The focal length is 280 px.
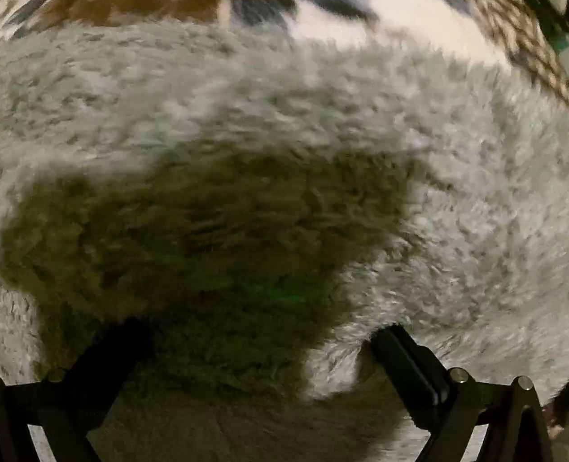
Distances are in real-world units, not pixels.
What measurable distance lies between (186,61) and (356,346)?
0.118 metres

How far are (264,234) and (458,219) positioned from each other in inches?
3.16

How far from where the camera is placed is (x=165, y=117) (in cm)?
7.1

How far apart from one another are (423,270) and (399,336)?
2.7 cm

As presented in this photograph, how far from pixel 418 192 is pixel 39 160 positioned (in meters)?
0.135

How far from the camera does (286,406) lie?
0.308 ft

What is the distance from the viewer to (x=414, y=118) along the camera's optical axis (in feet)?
0.284

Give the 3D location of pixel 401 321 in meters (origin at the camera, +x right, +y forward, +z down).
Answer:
(0.048, 0.100, 0.036)

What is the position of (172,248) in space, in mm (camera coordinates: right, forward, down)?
(-35, 80, 5)

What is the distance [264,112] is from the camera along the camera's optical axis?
0.252ft

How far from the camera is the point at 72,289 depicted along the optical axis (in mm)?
73

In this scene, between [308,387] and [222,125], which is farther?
[308,387]

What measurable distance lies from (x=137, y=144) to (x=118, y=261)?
0.038m

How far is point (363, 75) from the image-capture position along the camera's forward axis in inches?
3.26

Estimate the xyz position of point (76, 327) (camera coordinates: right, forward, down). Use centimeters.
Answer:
(-7.6, 7.4, 3.6)

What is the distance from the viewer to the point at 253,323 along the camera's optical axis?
88 millimetres

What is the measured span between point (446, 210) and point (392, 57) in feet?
0.209

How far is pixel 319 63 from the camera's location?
0.080 metres

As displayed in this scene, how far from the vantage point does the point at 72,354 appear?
74 millimetres
